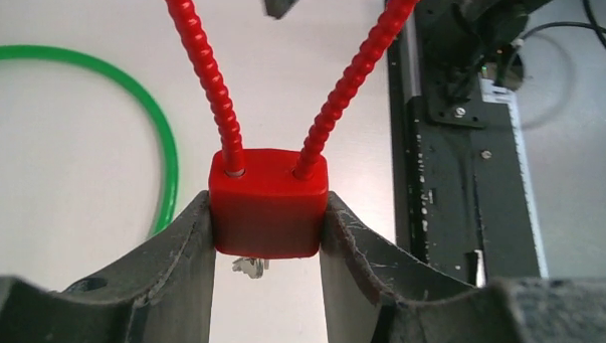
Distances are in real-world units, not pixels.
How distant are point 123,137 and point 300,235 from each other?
320 mm

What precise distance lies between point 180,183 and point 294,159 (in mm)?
291

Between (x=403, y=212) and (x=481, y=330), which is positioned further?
(x=403, y=212)

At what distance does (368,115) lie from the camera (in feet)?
1.532

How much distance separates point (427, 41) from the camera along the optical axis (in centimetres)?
49.5

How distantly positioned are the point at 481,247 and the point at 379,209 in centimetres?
10.8

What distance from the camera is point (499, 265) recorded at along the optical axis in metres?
0.437

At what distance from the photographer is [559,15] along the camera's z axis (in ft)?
1.930

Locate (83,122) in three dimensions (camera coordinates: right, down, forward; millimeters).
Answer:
(-206, -46, 389)

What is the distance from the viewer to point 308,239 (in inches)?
5.03

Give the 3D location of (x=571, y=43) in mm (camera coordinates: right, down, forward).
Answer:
(349, -167, 576)

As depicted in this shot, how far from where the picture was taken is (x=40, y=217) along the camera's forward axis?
35.4cm

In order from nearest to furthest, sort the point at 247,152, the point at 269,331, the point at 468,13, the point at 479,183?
the point at 247,152 → the point at 269,331 → the point at 468,13 → the point at 479,183

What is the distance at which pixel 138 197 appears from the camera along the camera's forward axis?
14.92 inches

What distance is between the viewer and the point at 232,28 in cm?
46.2

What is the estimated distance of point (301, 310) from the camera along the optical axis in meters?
0.383

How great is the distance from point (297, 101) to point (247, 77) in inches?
2.28

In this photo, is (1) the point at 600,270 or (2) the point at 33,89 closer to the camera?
(2) the point at 33,89

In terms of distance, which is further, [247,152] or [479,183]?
[479,183]

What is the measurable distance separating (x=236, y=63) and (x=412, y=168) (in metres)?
0.215

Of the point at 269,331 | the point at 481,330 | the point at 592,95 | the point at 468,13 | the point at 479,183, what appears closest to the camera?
the point at 481,330

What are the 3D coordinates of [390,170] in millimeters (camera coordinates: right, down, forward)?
(89, -2, 451)

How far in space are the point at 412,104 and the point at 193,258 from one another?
420 mm
